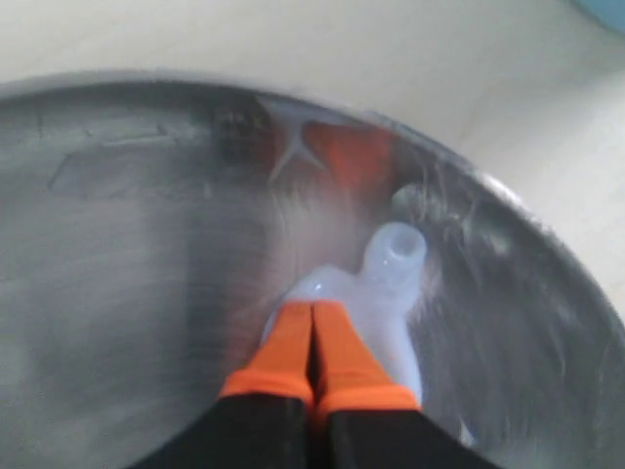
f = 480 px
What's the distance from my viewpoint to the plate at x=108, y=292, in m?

0.119m or so.

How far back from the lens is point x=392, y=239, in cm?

It's roughly 12.9cm from the lens.

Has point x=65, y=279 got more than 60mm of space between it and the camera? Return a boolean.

true

